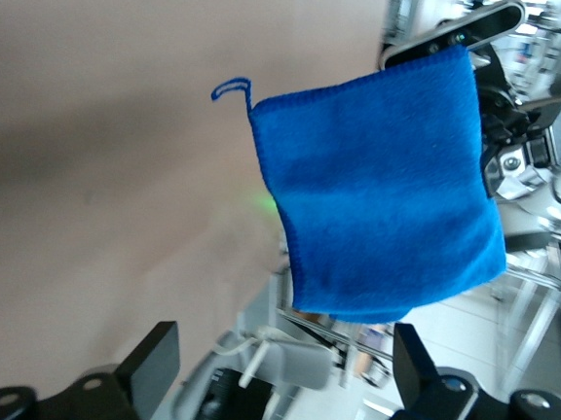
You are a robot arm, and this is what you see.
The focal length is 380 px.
[request] Suppose you drive the end effector forward by 9 millimeters. Would you still come up short of the towel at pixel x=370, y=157? Format: JSON
[reply] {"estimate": true}
[request] Where does the towel sit laterally compared with the fingertips, in millimetres? Format: JSON Positive means right.
[reply] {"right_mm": 39}
[request] In image space from the wrist cam, does the gripper go up or down toward the towel? Format: JSON
[reply] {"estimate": "up"}
